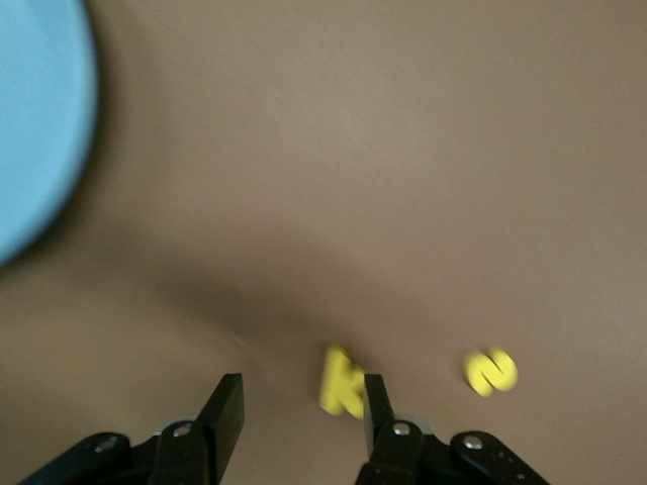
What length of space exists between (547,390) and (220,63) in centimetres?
24.6

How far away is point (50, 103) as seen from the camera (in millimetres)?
176

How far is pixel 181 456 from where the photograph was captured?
3.95 inches

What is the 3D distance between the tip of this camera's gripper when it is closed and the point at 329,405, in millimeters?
47

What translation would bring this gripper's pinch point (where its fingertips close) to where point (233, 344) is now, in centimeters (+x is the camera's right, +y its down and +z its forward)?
(-3.9, -1.1, 4.1)

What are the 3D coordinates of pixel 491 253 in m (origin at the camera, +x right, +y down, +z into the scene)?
(0.087, 0.003, 0.207)

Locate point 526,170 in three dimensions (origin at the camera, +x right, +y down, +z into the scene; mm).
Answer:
(104, -40, 202)

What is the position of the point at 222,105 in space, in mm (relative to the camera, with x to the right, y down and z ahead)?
(-51, -69, 191)

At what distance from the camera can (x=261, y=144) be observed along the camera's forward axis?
7.63 inches

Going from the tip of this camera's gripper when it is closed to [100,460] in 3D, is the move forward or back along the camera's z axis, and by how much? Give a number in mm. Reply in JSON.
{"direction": "back", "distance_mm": 64}

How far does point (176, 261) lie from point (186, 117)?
2.80 inches

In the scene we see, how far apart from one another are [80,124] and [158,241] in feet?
0.203

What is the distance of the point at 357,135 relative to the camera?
19.6 cm

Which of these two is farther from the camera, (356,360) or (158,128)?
(356,360)

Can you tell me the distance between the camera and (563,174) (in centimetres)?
20.4

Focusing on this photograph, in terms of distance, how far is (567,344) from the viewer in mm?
215

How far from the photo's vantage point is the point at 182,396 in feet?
0.682

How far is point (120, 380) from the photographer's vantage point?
0.205m

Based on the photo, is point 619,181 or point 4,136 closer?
point 4,136

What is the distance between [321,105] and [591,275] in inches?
6.71

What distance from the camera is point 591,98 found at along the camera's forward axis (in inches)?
7.86

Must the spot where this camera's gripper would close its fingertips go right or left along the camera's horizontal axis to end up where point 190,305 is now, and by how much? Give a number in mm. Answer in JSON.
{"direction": "left", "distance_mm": 60}

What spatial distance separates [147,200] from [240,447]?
14.0 centimetres

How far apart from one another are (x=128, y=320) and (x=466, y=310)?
177 millimetres
